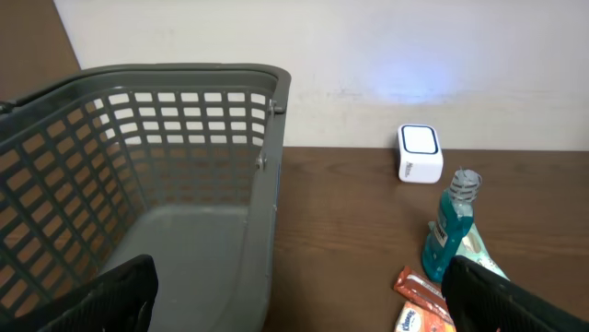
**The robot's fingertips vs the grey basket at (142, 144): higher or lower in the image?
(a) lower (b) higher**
(a) lower

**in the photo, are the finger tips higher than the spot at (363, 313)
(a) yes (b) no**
(a) yes

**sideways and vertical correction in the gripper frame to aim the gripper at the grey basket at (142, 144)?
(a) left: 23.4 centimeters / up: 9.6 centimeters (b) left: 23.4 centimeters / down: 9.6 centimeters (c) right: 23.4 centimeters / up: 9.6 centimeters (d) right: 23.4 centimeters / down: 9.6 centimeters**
(b) left: 23.4 centimeters / down: 9.6 centimeters

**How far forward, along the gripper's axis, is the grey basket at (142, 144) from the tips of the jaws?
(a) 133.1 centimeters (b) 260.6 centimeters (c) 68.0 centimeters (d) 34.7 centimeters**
(d) 34.7 centimeters

